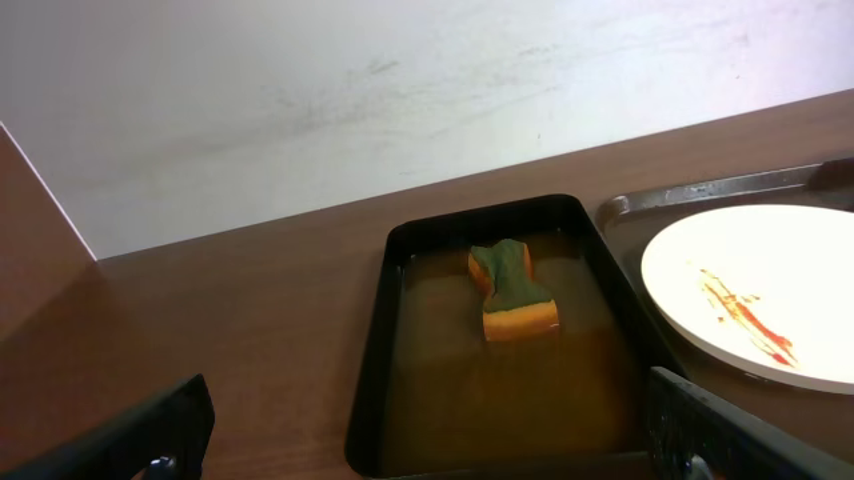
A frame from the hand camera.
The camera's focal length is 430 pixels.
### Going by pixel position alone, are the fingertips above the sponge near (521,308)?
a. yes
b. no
b

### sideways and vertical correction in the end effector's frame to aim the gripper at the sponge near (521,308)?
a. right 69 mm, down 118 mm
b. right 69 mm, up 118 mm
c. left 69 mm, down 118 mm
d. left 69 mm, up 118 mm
a

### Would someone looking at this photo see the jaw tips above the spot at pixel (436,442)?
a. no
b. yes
b

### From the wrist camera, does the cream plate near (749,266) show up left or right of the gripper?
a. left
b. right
b

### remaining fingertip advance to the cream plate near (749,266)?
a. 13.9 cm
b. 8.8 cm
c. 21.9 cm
c

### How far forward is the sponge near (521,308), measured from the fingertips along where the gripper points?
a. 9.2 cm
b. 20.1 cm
b

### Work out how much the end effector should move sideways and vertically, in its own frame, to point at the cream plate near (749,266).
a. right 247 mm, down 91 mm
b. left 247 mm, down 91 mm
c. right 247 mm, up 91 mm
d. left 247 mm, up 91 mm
a

